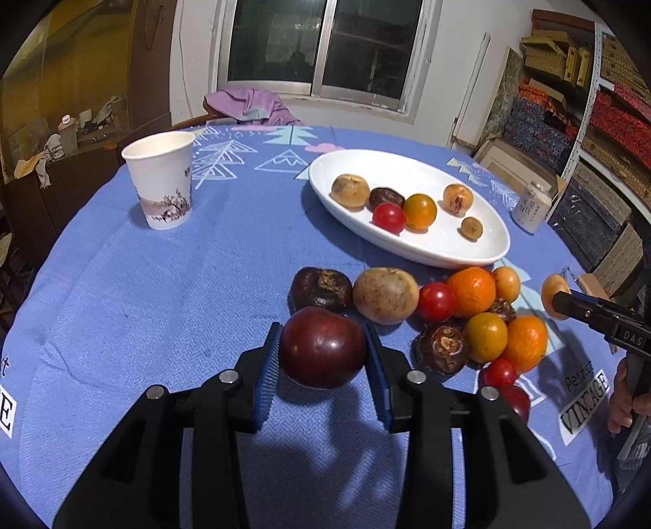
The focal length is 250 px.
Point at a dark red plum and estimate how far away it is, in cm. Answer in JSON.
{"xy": [322, 348], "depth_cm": 9.6}
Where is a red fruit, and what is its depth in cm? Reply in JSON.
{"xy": [517, 401], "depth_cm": 9.9}
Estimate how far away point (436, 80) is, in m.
1.031
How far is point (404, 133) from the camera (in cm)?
128.7
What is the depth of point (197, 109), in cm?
103.0
